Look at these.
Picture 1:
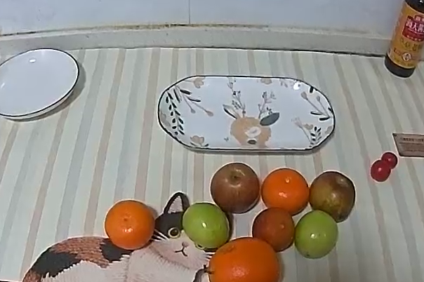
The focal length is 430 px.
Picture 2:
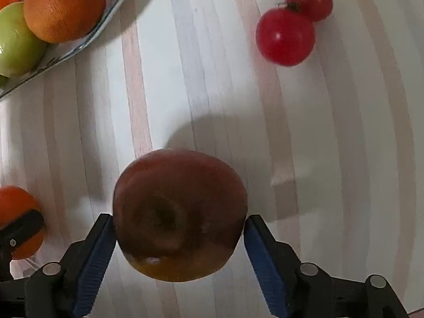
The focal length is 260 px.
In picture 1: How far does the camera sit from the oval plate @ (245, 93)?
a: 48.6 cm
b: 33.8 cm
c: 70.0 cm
c: 70.0 cm
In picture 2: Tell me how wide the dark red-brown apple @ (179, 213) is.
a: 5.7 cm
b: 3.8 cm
a: 5.7 cm
